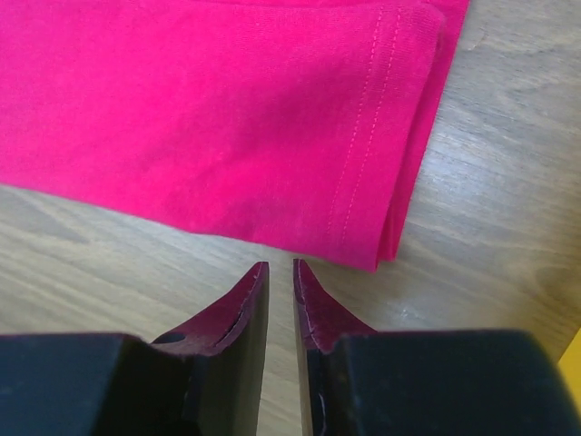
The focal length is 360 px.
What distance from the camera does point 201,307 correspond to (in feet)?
0.606

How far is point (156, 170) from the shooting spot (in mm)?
169

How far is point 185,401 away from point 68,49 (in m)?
0.182

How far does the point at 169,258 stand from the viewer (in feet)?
0.601

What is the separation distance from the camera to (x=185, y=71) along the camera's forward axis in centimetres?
15.6

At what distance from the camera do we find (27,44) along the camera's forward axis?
17.1 centimetres

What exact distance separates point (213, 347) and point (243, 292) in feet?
0.139

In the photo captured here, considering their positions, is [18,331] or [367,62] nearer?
[367,62]

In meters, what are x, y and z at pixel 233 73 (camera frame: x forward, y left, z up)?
(0.150, 0.025, 0.062)

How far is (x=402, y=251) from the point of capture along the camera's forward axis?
15.7 centimetres

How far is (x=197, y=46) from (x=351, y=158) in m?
0.082

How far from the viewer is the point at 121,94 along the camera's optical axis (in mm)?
166

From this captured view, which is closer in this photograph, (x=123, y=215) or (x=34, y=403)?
(x=34, y=403)

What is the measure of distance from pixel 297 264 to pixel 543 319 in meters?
0.108

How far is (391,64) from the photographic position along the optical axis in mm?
134

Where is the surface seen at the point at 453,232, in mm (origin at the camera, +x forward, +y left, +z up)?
(151, -68, -5)

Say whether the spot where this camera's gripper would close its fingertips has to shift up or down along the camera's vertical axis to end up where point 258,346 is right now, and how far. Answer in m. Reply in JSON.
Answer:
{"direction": "down", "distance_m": 0.017}

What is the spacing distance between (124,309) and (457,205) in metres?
0.176

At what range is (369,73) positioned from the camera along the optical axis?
0.448 ft

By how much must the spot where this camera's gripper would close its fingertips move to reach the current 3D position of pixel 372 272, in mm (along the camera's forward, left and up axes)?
(4, -39, -3)

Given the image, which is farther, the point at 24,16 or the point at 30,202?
the point at 30,202

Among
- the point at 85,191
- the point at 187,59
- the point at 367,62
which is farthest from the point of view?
the point at 85,191

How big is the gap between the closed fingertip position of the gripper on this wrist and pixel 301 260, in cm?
1.1

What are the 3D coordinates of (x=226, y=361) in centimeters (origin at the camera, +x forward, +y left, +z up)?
(6.0, 1.1, -2.4)

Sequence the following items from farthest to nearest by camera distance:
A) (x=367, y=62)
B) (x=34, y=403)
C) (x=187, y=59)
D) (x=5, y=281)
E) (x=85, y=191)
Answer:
(x=5, y=281) → (x=85, y=191) → (x=187, y=59) → (x=367, y=62) → (x=34, y=403)

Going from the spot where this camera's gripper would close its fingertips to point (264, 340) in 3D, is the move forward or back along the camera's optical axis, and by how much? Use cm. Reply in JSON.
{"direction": "back", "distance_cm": 2.6}

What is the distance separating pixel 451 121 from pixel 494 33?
0.113 feet
